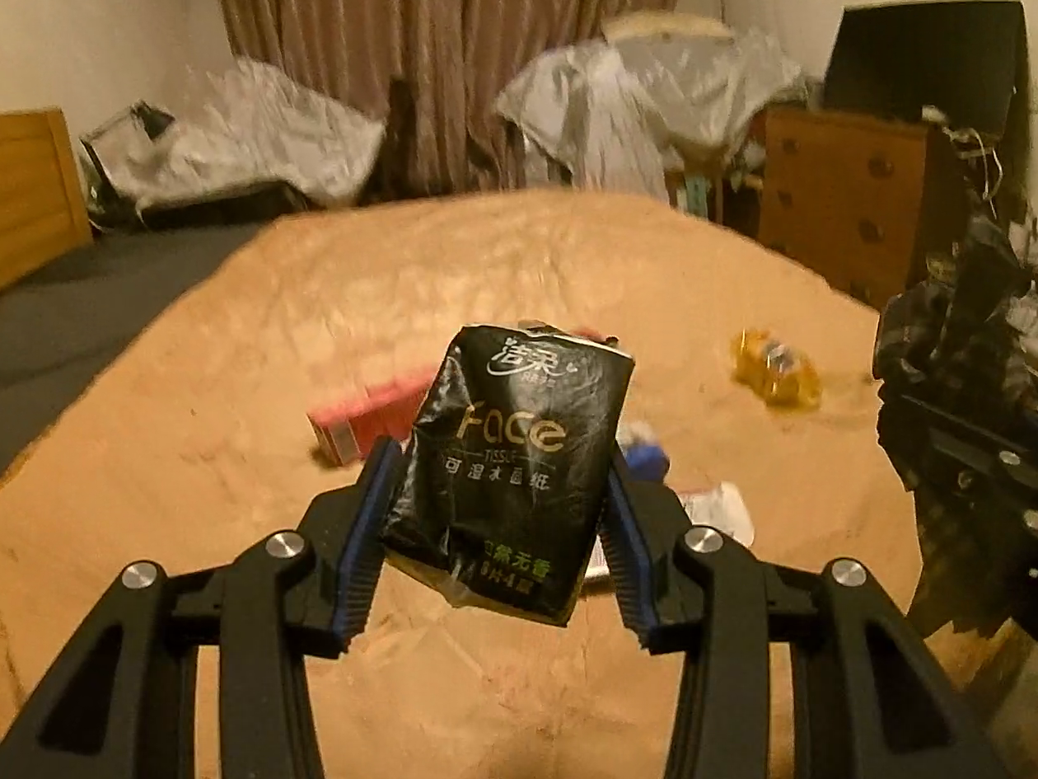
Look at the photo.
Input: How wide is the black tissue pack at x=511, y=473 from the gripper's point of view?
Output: To fit around the black tissue pack at x=511, y=473, the fingers should spread 4.4 centimeters.
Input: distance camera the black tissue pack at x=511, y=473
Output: Relative to the camera, the black tissue pack at x=511, y=473 sits at a depth of 10.2 centimeters.
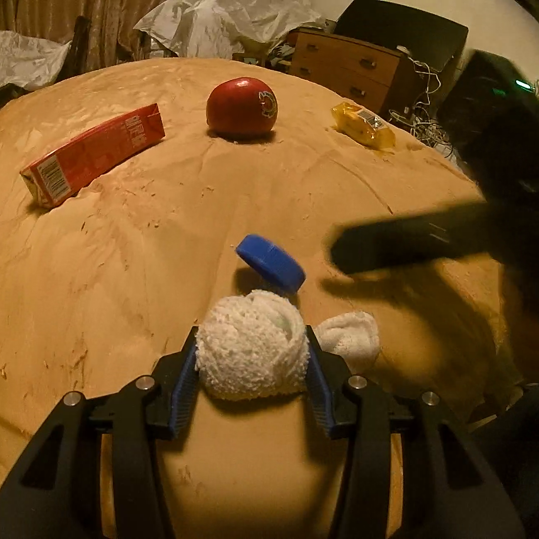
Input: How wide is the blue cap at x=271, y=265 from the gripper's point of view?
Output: To fit around the blue cap at x=271, y=265, the fingers should spread 1.6 centimeters.
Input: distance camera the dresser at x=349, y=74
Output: Relative to the camera, the dresser at x=349, y=74 sits at a depth of 100.5 centimeters.
